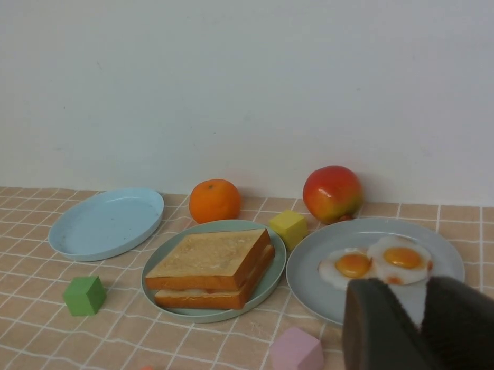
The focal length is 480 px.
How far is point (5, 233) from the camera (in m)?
0.835
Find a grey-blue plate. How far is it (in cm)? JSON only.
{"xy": [356, 233], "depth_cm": 61.1}
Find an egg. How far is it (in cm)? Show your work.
Location: (401, 259)
Endpoints: (371, 260), (431, 260)
Size in the image = 431 - 371 = 60 px
True size ≈ 6.5 cm
Depth = focal length · true size / size in the image = 480 · 6.5 / 60 = 52.0 cm
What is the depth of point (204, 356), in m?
0.504
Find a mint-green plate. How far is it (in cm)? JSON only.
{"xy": [201, 315], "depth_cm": 53.4}
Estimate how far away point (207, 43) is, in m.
0.647
